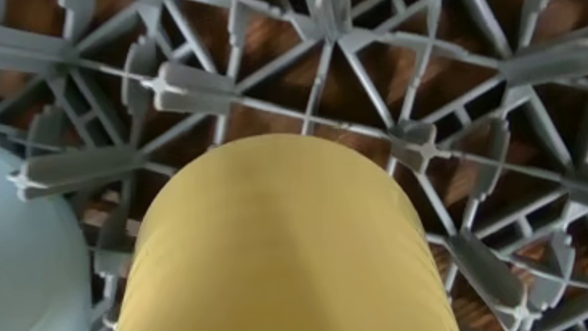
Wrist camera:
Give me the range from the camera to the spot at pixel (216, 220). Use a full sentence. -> The spot at pixel (216, 220) sits 9.1 cm from the camera.
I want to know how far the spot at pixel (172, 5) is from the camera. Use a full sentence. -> Seen from the camera, the spot at pixel (172, 5) lies at a depth of 21.9 cm.
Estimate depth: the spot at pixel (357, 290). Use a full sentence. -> The estimated depth of the spot at pixel (357, 290) from the camera is 7.9 cm.
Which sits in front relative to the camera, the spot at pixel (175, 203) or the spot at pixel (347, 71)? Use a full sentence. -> Between the spot at pixel (175, 203) and the spot at pixel (347, 71), the one that comes first in depth is the spot at pixel (175, 203).
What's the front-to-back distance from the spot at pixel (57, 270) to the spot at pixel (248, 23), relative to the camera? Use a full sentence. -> From the camera, the spot at pixel (248, 23) is more distant than the spot at pixel (57, 270) by 5.2 cm.
